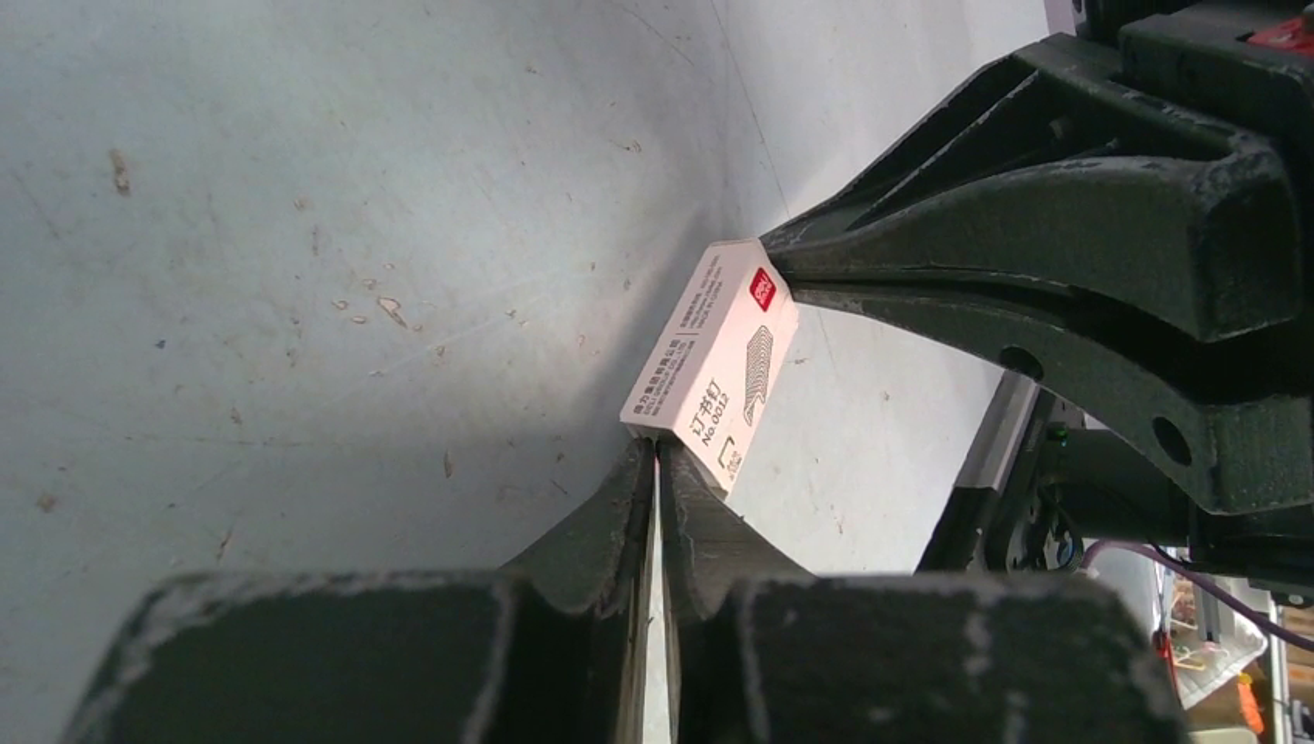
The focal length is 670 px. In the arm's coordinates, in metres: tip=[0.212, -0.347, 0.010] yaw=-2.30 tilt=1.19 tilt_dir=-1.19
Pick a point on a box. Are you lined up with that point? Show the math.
Box: at (699, 394)
Spot straight below the gripper: (634, 453)
Error right in the picture ~ 0.001 m
Error up in the picture ~ 0.013 m
Picture right, in the arm's axes = (cos(yaw), sin(yaw)) = (cos(-2.30), sin(-2.30)) = (-0.666, -0.746)
Picture up, in the arm's axes = (-sin(yaw), cos(yaw)) = (0.746, -0.666)
Move = error right * picture right + error up * picture up = 0.001 * (-0.666, -0.746) + 0.013 * (0.746, -0.666) = (0.009, -0.009) m
New position = tip + move = (0.212, -0.347) + (0.009, -0.009) = (0.221, -0.356) m
Distance to move = sqrt(0.009**2 + (-0.009)**2) = 0.013 m
Lined up (within 0.02 m)? 0.013 < 0.02, so yes
